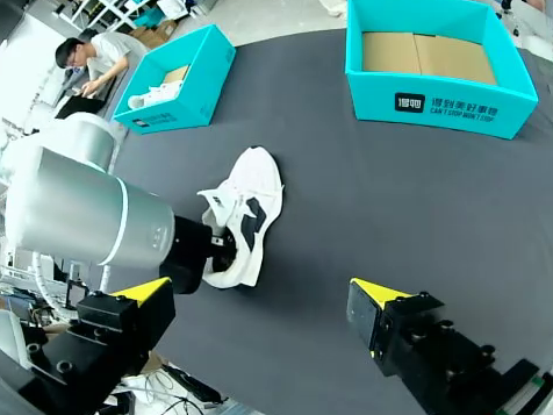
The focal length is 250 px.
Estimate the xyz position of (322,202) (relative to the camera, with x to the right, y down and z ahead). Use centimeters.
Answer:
(8.7, -0.8, 46.0)

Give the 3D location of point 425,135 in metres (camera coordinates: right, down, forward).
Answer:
(0.297, -0.137, 0.403)

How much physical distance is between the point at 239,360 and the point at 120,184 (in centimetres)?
42.8

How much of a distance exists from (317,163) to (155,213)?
1.103 feet

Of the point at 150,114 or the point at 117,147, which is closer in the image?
the point at 150,114

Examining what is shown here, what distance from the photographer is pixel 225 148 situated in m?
0.589

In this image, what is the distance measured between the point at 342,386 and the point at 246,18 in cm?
291.2

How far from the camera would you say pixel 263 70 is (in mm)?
610

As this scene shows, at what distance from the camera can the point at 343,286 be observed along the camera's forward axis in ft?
1.338

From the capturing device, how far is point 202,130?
0.641m

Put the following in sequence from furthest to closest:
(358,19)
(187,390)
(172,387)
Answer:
(172,387) → (187,390) → (358,19)

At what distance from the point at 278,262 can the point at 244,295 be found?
4.03 inches

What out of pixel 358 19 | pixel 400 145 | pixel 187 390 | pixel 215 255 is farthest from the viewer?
pixel 187 390

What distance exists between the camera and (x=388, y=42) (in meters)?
0.466

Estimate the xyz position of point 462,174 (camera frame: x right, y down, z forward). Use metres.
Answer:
(0.352, -0.055, 0.358)

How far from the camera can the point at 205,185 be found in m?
0.588

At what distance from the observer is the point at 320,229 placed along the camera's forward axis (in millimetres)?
450

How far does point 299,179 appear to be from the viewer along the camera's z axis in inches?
19.33

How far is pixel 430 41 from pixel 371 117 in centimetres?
31.1

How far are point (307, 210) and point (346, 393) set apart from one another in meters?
0.372

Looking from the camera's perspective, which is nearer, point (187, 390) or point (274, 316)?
point (274, 316)

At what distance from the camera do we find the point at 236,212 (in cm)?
42.1

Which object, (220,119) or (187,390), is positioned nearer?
(220,119)
